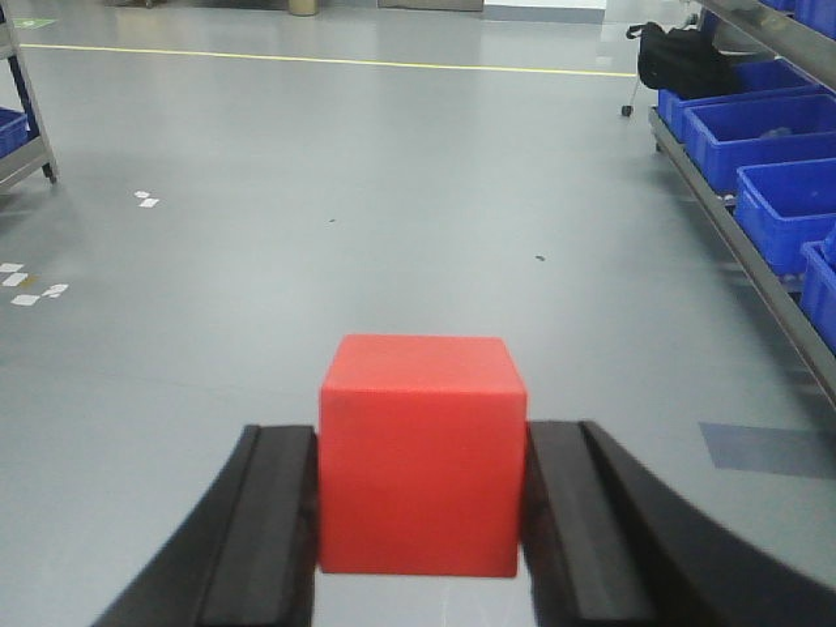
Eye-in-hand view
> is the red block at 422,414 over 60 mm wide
No.
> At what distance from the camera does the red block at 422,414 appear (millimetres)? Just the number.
105
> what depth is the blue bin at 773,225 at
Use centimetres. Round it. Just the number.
157
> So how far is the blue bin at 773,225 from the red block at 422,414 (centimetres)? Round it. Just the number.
170
